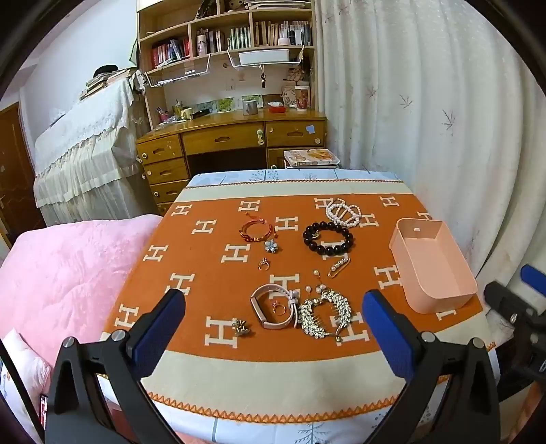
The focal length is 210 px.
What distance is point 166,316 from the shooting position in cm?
8.3

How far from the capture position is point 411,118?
0.47 m

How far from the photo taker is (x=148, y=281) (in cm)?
32.4

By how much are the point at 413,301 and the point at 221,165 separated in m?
1.30

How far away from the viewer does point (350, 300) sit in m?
0.28

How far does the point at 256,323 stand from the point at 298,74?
5.108ft

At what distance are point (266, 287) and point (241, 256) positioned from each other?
0.288ft

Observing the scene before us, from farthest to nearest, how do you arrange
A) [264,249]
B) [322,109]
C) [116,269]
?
[322,109], [116,269], [264,249]

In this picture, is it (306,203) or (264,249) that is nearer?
(264,249)

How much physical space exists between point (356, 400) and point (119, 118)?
65.81 inches

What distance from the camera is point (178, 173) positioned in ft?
3.98

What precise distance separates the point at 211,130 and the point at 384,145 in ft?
2.96

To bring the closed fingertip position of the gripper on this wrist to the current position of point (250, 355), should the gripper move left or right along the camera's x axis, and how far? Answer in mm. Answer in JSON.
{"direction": "left", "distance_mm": 27}

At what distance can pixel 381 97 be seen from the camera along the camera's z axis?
0.52 meters

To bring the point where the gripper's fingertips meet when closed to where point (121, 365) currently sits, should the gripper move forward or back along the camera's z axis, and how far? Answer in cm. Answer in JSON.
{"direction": "back", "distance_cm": 8.4}

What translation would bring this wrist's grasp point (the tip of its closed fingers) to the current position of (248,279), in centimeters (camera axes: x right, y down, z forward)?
(-3.7, 4.0, 19.4)

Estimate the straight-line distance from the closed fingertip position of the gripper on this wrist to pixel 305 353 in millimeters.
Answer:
158

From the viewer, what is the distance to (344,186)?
526 mm

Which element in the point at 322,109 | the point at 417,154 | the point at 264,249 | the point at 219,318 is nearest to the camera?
the point at 219,318

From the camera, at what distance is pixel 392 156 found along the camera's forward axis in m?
0.60

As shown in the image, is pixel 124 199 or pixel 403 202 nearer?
pixel 403 202

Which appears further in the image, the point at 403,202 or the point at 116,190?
the point at 116,190

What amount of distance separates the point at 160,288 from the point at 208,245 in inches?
4.84

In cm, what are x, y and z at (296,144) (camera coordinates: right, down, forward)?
(13.9, -49.3, 111.9)

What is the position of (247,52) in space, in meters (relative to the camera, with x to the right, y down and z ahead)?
(-0.146, -1.089, 0.926)

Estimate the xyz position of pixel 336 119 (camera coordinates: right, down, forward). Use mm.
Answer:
(338, -582, 944)

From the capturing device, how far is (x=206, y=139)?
109.0cm
